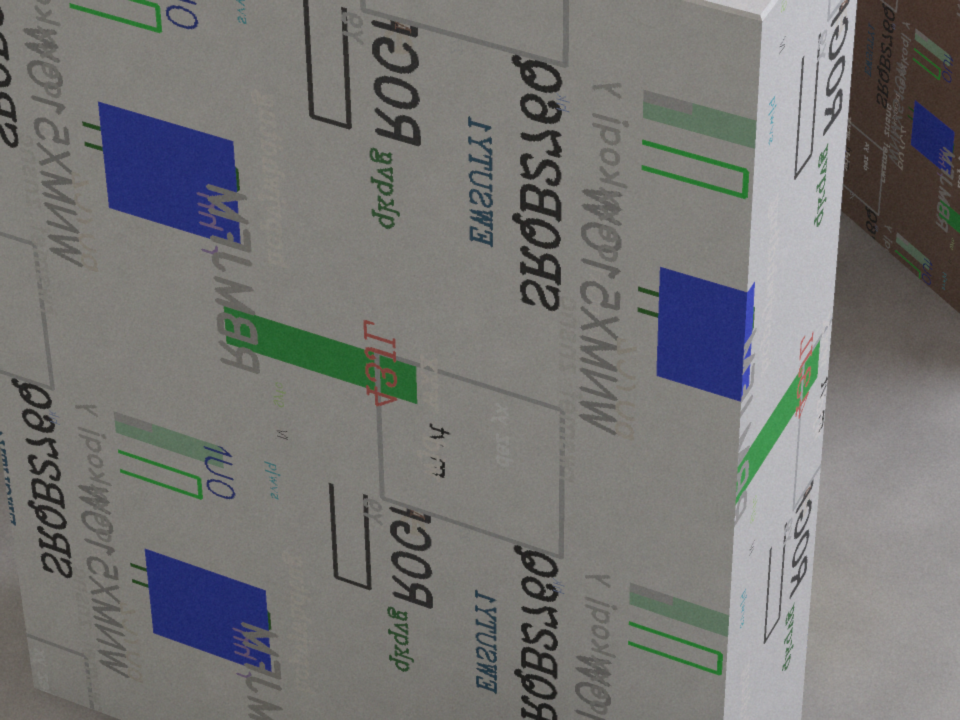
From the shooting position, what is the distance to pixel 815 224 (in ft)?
2.369

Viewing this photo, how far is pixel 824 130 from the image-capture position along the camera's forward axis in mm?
707

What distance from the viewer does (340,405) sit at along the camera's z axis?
0.768 meters

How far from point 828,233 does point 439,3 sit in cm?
11.3

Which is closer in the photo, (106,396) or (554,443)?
(554,443)

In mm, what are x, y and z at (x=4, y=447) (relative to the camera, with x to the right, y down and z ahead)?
(-122, 22, 835)

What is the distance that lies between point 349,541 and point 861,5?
0.296 meters

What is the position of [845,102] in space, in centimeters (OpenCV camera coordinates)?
(8.0, -5.7, 71.6)

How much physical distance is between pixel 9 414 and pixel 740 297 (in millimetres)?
223

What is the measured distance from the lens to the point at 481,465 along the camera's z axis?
29.83 inches

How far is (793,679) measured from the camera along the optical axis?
0.825m

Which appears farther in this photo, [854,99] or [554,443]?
[854,99]

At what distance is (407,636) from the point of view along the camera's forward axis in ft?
2.648

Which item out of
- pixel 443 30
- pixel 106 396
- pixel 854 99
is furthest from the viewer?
pixel 854 99

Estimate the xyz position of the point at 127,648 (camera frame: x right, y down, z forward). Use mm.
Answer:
(-93, 76, 863)

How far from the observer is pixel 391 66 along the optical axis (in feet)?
2.284

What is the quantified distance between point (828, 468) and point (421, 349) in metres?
0.247

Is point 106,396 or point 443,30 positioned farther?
point 106,396

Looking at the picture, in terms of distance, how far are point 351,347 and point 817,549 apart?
8.92 inches

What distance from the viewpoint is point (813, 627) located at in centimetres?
90.9

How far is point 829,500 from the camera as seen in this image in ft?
3.113

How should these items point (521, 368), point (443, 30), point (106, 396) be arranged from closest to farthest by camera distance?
point (443, 30) < point (521, 368) < point (106, 396)

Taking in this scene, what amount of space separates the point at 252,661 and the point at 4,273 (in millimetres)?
124
